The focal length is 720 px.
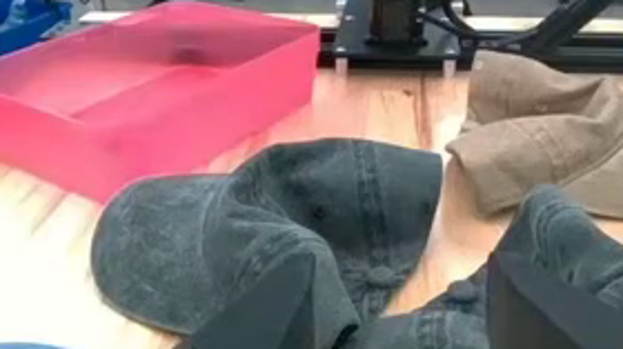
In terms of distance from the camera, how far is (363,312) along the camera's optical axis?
392mm

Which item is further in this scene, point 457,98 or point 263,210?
point 457,98

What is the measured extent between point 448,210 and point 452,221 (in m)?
0.013

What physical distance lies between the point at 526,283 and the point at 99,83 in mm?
645

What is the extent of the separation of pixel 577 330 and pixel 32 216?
478 mm

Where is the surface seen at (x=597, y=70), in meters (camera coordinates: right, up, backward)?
(0.289, 0.106, -0.715)

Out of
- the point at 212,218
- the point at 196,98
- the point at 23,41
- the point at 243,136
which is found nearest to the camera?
the point at 212,218

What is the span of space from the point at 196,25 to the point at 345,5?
0.178 m

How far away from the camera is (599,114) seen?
0.491 meters

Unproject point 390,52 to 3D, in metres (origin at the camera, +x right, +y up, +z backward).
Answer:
(0.079, 0.123, -0.718)

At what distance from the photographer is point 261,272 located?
14.03 inches

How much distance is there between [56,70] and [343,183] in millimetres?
350

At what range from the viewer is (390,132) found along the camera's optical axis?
23.75 inches

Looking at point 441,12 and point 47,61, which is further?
point 441,12

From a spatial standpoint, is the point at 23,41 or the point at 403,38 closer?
the point at 403,38

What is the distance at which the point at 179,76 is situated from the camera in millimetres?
726

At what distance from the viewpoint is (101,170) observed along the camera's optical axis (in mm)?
502

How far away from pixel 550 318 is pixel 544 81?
489mm

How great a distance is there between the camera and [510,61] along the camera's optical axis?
56.4 cm

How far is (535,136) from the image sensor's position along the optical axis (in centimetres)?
48.1

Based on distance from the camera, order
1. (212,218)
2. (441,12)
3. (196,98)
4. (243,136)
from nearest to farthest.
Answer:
1. (212,218)
2. (196,98)
3. (243,136)
4. (441,12)

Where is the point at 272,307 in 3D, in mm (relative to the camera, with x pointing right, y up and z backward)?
(-5, -16, -86)

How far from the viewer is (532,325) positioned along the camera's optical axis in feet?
0.279
